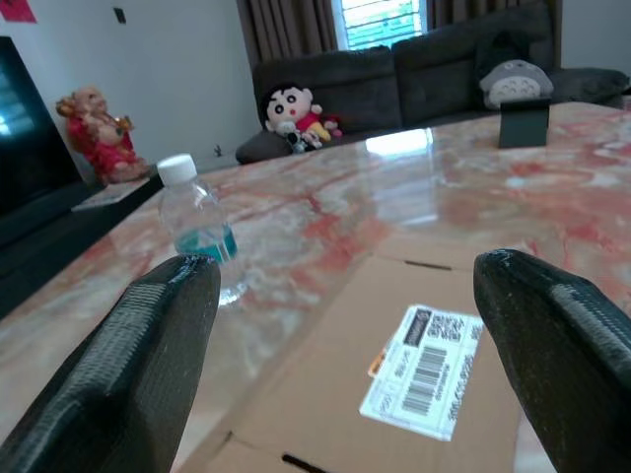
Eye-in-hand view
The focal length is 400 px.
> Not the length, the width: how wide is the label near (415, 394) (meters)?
Roughly 0.051 meters.
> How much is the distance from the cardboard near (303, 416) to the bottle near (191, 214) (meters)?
Roughly 0.191 meters.
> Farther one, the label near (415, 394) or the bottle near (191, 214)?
The bottle.
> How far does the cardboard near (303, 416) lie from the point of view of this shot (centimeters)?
Roughly 22.6 centimeters.
